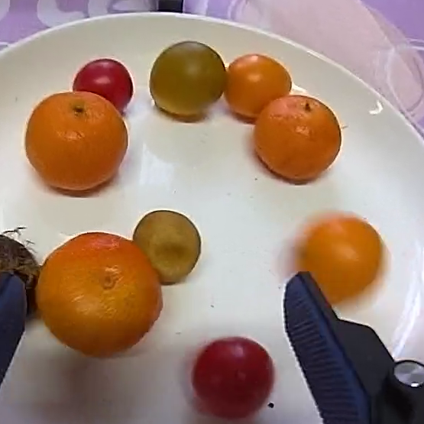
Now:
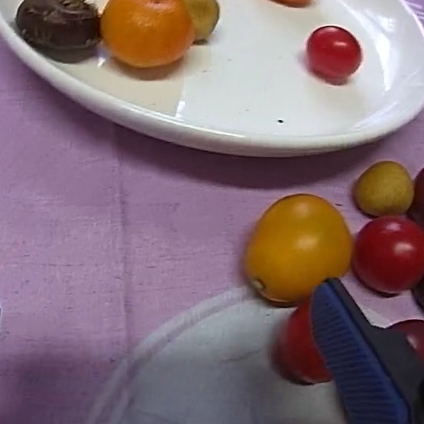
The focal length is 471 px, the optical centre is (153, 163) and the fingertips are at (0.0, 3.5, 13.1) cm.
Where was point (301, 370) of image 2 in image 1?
out of view
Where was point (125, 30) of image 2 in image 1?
[69, 324]
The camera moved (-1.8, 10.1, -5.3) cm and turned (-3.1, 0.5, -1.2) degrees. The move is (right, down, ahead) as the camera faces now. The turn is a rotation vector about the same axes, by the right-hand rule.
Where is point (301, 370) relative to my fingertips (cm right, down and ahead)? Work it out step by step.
Match in image 1: out of view, so can't triangulate
Depth by eye: about 13.7 cm
Right of the camera: about 4.8 cm
Down from the camera: about 6.7 cm
Offset = (right, down, depth) - fingertips = (4.8, 6.7, 13.7) - (0.0, 3.5, 13.1) = (4.8, 3.2, 0.6) cm
Would the fingertips close on that exact spot? no
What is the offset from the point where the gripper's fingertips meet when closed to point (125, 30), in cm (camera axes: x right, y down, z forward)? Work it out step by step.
Match in image 1: (69, 324)
Lens distortion: significant, but it mostly cancels in the depth
Corrected for the turn = (69, 324) rotated by (3.1, -0.5, 1.2) degrees = (63, 294)
Shift in y = 294 - 30 = 264 px
Pixels from centre = 294 - 163 = 131 px
Depth = (focal length * move down - pixels from centre * move ahead) / shift = (471 * 10.1 - 131 * (-5.3)) / 264 = (4757.1 - (-694.3)) / 264 = 5451.4 / 264 = 20.6 cm
Right of the camera: about -1.3 cm
Down from the camera: about -6.0 cm
Offset = (right, down, depth) - fingertips = (-1.3, -6.0, 20.6) - (0.0, 3.5, 13.1) = (-1.3, -9.5, 7.5) cm
Would the fingertips close on that exact spot? no
